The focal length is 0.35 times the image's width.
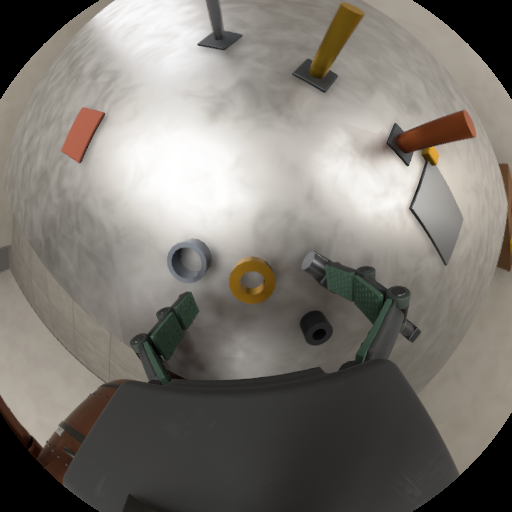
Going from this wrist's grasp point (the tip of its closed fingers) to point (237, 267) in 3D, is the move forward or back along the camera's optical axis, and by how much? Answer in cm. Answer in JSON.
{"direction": "forward", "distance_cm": 2.4}

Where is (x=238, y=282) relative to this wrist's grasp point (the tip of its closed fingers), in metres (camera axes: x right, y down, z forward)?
(-0.024, -0.002, 0.029)

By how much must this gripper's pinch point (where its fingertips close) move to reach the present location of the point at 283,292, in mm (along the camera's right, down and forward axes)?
(29, 14, 53)

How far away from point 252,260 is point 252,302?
0.050 meters

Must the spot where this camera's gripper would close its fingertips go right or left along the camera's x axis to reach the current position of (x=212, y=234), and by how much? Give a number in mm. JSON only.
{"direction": "left", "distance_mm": 55}

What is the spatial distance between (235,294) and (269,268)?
1.91 inches

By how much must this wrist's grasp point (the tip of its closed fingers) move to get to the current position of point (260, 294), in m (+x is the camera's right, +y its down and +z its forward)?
(0.000, 0.012, 0.033)

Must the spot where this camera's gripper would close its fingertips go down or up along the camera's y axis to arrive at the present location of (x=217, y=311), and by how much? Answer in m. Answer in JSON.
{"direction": "down", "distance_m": 0.041}

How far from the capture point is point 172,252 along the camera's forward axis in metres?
0.178

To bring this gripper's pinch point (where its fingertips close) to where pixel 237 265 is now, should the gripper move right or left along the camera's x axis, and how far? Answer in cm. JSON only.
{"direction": "left", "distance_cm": 2.5}

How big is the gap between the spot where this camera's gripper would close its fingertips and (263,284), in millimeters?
39

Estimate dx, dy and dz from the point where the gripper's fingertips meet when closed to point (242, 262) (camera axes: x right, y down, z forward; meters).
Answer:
(-0.019, -0.024, 0.025)

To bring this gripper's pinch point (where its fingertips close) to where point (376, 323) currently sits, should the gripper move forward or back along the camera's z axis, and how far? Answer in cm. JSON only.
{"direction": "back", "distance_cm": 10.1}

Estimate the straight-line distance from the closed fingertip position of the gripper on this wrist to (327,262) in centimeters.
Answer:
6.7

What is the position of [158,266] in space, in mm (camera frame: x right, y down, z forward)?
(-125, 13, 208)

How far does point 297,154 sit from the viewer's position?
0.181 meters

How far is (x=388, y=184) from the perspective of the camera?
0.189 metres

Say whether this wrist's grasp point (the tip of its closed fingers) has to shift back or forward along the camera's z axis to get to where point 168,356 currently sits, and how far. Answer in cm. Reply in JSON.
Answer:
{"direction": "back", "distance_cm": 5.9}

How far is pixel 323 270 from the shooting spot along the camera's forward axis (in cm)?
15.6

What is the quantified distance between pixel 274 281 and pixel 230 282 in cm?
4.8
